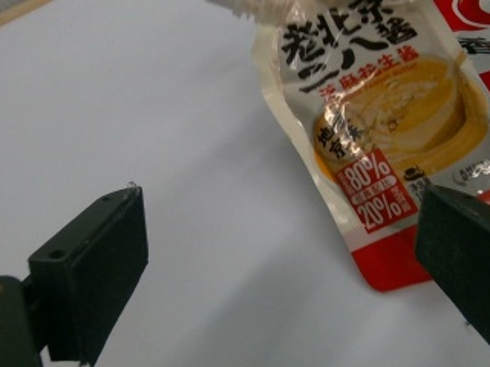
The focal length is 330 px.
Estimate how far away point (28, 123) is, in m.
0.24
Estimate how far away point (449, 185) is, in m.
0.13
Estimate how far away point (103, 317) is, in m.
0.07
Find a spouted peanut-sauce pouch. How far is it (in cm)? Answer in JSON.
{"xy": [383, 104], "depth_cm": 14.4}
